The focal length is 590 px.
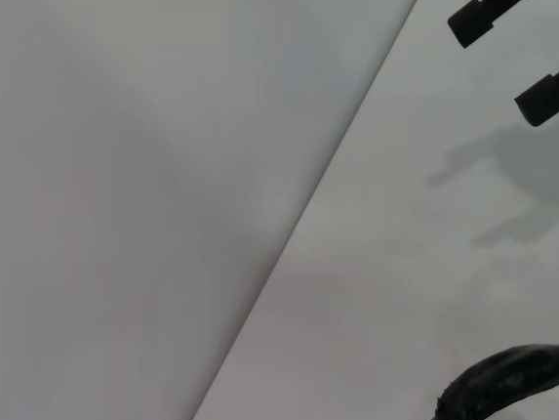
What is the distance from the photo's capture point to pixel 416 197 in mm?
459

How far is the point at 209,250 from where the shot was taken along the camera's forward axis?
0.444 m

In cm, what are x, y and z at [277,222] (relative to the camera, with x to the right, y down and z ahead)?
(-0.2, 1.0, 50.2)

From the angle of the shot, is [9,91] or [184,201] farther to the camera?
[184,201]

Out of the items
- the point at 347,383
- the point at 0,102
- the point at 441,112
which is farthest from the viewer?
the point at 441,112

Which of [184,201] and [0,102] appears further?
[184,201]

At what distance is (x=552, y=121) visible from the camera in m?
0.439

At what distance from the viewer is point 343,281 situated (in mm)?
442

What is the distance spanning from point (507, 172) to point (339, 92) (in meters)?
0.180

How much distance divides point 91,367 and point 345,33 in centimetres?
35.7

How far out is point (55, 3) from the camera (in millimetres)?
324

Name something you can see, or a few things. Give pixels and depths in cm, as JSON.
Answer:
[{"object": "pale wall", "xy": [116, 177], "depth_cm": 37.0}]

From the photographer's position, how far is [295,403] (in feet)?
1.301

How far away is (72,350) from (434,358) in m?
0.221

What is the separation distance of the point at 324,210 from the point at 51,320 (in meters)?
0.239

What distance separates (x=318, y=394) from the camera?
0.392 meters

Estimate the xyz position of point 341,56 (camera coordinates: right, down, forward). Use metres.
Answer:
(0.057, -0.140, 0.544)

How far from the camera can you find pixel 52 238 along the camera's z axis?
1.118 ft
